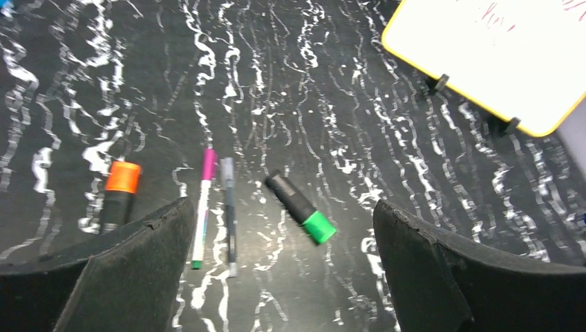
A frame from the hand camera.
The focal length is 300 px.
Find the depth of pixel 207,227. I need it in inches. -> Approx. 13.5 inches
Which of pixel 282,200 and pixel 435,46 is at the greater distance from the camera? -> Pixel 435,46
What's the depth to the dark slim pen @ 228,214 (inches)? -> Approx. 13.9 inches
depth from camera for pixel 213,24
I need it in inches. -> Approx. 18.4 inches
